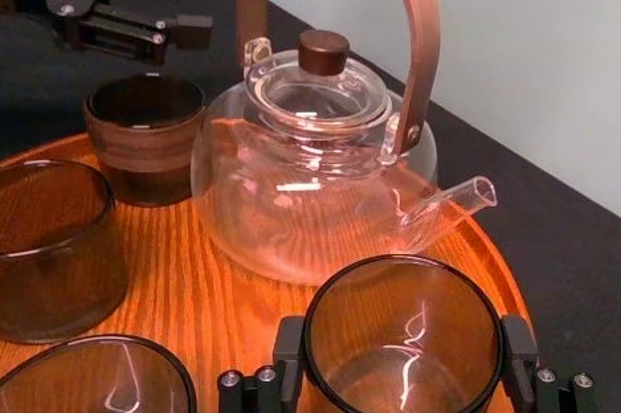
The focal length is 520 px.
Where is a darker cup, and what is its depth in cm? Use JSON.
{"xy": [141, 139], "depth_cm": 28.8}
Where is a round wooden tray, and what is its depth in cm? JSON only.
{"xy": [193, 302], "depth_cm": 26.9}
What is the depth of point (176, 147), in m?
0.299
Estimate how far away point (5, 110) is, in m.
0.388
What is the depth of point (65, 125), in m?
0.385
